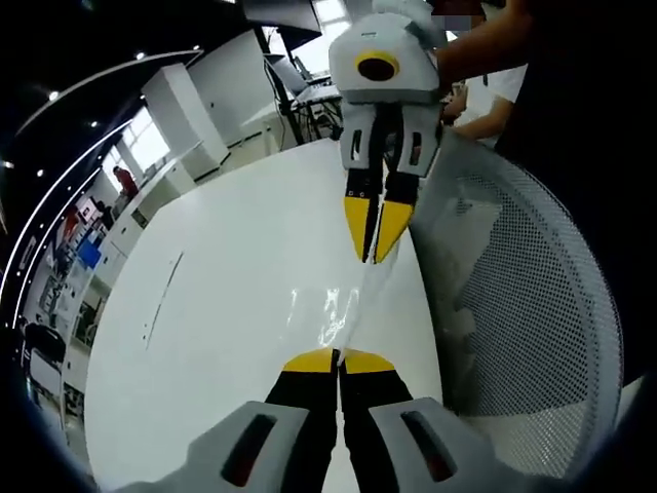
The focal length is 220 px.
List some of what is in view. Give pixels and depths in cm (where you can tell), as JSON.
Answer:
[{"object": "white table", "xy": [226, 308], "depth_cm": 33.7}, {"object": "clear plastic zip bag", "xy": [354, 298]}]

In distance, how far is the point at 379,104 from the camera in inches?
5.50

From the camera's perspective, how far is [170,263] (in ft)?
1.627

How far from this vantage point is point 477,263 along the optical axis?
20.9 cm

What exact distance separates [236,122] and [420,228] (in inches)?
191.55

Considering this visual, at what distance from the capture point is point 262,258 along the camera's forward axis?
391mm

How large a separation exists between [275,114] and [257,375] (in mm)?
2165

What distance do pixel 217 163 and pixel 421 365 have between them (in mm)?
4218

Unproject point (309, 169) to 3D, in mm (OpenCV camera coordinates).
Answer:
(-71, -215, 570)

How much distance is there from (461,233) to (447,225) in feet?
0.096

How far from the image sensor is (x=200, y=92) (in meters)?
3.045

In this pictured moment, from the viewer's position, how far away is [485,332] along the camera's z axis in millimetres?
180

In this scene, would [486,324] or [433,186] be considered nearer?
[486,324]

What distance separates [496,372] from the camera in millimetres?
146

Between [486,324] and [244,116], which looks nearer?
[486,324]

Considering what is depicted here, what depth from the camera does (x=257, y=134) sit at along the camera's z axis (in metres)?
4.006

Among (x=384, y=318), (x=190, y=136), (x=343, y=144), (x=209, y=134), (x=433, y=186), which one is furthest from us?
(x=209, y=134)

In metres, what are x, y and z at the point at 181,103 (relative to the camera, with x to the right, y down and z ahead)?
(-2.662, -2.499, 2.398)
